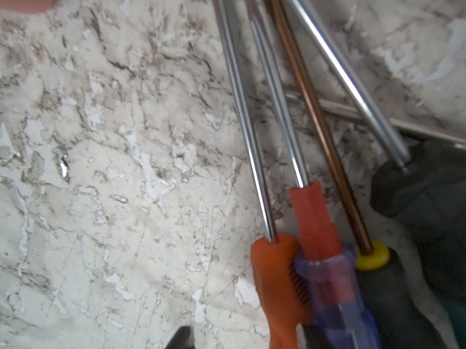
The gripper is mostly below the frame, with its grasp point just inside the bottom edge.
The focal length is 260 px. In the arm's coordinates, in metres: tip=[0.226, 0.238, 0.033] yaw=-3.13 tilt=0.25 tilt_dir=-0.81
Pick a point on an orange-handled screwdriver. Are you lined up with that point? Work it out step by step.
Orange-handled screwdriver: pixel (274, 285)
Where the gripper would land: (252, 295)
Offset right in the picture ~ 0.010 m
Offset up in the picture ~ 0.019 m
Picture right, in the arm's axes = (cos(yaw), sin(yaw)) = (cos(-3.13), sin(-3.13)) = (-1.000, -0.012)
Picture up, in the arm's axes = (-sin(yaw), cos(yaw)) = (0.012, -1.000)
Move = offset right * picture right + offset up * picture up = 0.010 * (-1.000, -0.012) + 0.019 * (0.012, -1.000) = (-0.010, -0.019) m
Goal = tip + move = (0.226, 0.238) + (-0.010, -0.019) = (0.216, 0.219) m
Length of the move = sqrt((-0.010)**2 + (-0.019)**2) = 0.021 m
Lined up (within 0.02 m)? 0.021 >= 0.02, so no
